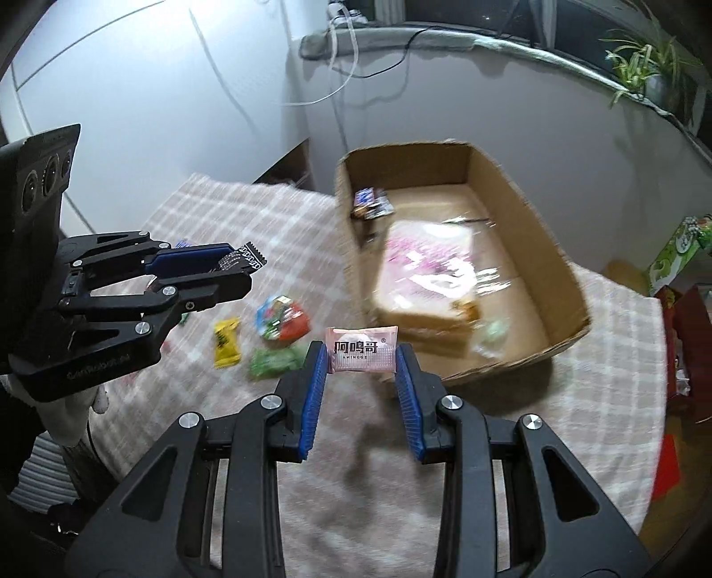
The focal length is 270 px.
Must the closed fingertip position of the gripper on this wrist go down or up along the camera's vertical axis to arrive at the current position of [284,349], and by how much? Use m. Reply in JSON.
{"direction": "down", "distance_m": 0.021}

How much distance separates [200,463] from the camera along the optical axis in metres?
0.05

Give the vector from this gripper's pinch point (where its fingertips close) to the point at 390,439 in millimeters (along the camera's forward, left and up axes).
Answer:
(41, -22, -77)

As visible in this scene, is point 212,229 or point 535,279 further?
point 212,229

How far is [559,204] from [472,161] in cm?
41.2

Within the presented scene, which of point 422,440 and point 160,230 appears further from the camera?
point 160,230

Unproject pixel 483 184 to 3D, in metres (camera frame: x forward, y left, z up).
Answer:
(0.280, -0.145, 0.111)

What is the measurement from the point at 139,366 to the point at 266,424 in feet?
0.23

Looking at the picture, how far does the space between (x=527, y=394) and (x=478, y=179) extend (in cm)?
23.8

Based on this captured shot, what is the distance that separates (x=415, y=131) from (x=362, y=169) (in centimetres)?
37.8

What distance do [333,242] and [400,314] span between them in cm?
13.0

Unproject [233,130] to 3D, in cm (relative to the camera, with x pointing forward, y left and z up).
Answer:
(49.1, 27.1, 32.9)

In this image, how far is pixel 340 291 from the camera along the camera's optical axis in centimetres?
24.9

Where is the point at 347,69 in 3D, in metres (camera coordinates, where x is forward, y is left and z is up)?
(0.503, 0.023, 0.495)

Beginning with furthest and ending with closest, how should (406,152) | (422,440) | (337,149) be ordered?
1. (337,149)
2. (406,152)
3. (422,440)

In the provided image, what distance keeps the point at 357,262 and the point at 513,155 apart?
1.676 ft

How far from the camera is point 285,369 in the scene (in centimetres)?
20.8

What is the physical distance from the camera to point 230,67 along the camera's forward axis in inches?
15.58

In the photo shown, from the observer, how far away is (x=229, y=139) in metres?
0.49

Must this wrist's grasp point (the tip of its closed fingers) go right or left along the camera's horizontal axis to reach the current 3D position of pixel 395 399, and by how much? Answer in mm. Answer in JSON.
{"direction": "right", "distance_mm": 27}

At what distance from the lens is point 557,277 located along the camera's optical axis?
0.589ft

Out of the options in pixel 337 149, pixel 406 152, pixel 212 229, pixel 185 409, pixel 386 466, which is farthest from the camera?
pixel 337 149

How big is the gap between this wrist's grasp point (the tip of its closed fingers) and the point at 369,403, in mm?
81

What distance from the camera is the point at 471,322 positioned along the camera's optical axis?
0.17 meters

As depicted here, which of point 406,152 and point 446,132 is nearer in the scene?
point 406,152

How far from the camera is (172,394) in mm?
197

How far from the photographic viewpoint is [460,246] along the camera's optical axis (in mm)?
218
